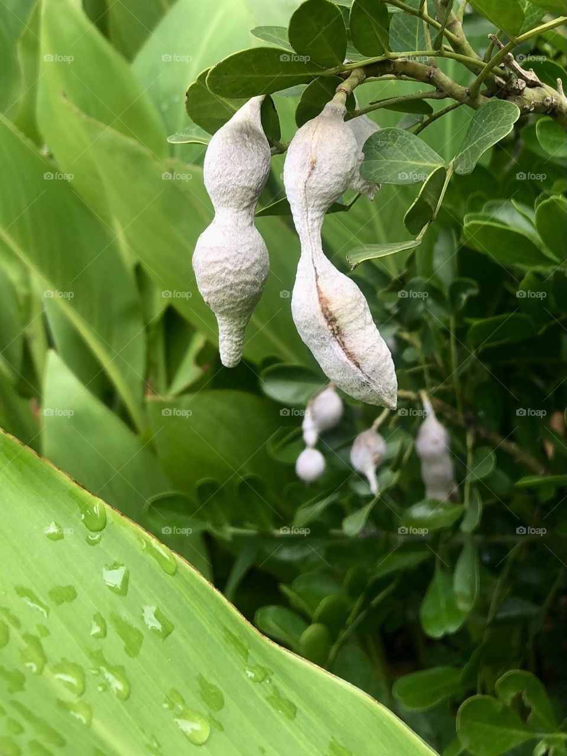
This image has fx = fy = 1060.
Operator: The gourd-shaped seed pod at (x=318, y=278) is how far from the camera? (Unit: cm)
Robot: Estimated at 24.7 centimetres.
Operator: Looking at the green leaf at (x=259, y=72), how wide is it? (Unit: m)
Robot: Roughly 0.011 metres.
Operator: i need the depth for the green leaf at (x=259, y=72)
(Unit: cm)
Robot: Depth: 25.5 centimetres.
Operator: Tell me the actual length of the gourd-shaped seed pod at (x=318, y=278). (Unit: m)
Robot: Roughly 0.066 metres.
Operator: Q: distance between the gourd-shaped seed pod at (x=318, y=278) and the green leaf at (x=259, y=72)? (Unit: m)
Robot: It comes to 0.053 metres.
